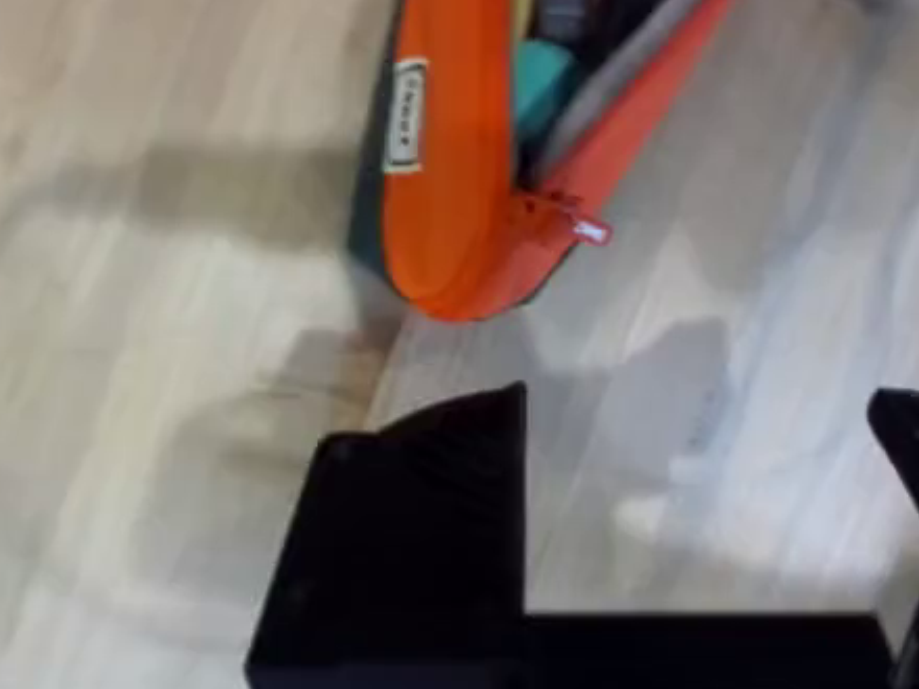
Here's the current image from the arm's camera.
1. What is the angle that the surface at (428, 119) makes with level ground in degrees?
73
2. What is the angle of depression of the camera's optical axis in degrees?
79
